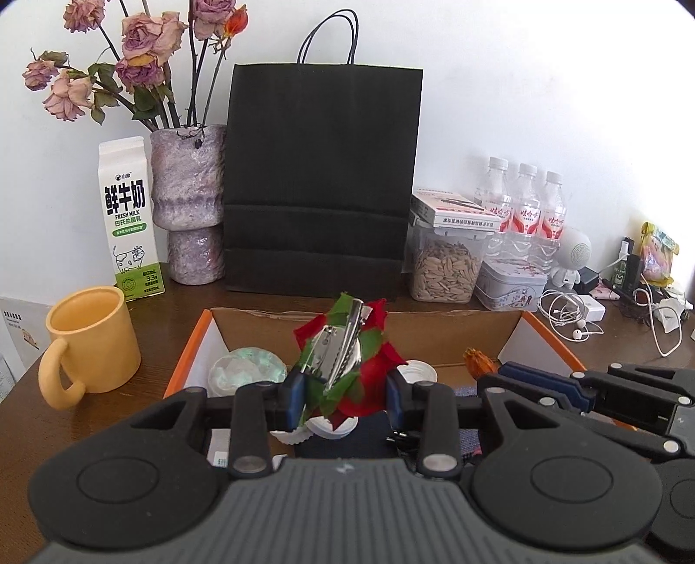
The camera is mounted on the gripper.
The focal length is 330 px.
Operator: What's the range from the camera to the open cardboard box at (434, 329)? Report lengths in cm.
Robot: 31 cm.
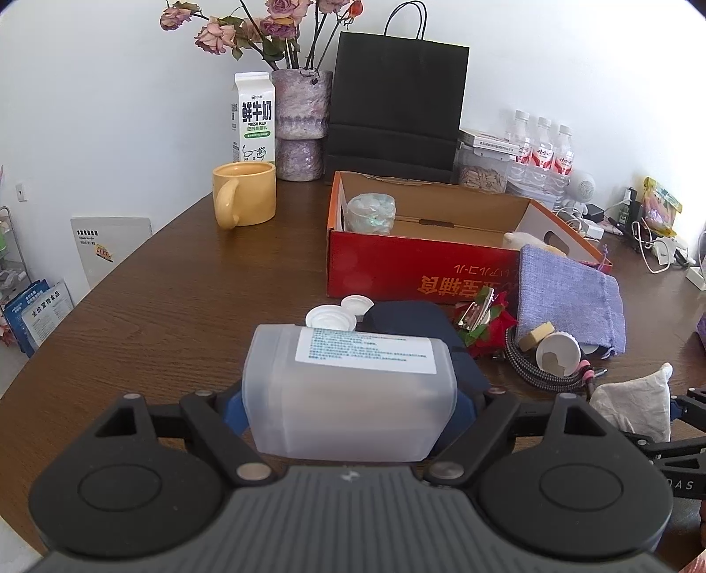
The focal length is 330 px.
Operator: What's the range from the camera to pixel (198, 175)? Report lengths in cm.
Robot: 78 cm.
